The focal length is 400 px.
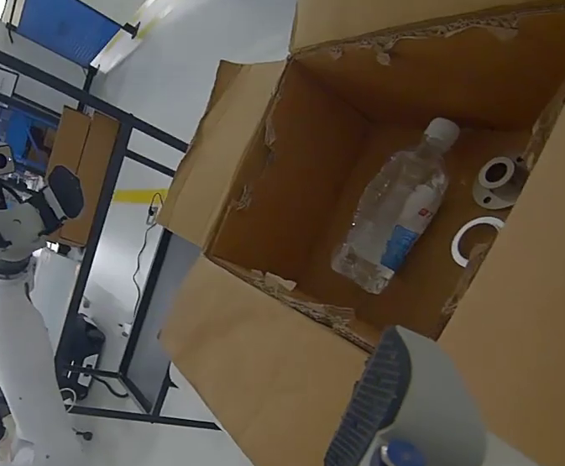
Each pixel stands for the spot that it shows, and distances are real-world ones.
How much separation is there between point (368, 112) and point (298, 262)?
208 millimetres

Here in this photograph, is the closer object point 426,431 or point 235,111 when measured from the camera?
point 426,431

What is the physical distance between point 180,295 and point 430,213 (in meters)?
0.30

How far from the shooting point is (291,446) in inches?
11.21

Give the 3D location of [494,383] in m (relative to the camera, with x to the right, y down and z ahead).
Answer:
(0.116, 0.083, 0.234)

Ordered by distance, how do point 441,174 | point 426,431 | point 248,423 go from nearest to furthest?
point 426,431
point 248,423
point 441,174

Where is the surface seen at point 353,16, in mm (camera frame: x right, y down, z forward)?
(62, -194, 424)

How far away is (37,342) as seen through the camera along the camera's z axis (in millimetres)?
513

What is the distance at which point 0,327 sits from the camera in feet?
1.58

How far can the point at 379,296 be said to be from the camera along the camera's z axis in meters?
0.49

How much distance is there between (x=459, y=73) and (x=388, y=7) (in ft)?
0.27

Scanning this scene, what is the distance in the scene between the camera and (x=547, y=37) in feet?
1.04

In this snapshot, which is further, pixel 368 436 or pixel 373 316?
pixel 373 316

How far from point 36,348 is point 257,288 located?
365mm

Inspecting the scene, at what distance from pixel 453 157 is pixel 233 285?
272 mm

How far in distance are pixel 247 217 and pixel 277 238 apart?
56 millimetres

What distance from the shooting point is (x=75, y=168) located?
3.109ft

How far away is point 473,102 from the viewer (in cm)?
43.9

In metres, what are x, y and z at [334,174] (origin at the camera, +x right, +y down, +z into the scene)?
(0.065, -0.071, 0.583)

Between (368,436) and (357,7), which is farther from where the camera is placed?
(357,7)

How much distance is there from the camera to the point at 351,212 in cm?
57.0

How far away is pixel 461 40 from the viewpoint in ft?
1.19

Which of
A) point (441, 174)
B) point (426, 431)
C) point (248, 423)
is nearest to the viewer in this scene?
point (426, 431)
